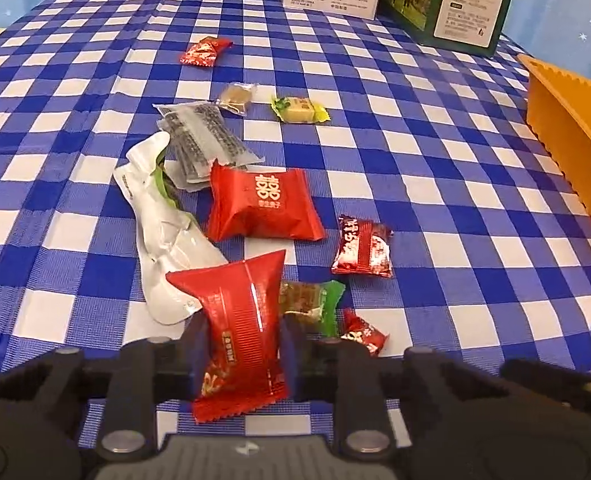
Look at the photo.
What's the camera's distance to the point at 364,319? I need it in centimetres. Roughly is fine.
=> About 21 centimetres.
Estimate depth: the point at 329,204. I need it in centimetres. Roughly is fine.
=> About 26 centimetres.
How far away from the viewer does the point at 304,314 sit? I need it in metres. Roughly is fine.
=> About 0.19 metres.
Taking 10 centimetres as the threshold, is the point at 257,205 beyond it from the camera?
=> Yes.
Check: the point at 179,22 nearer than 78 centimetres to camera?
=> Yes.
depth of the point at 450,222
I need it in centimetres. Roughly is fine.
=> About 27 centimetres.
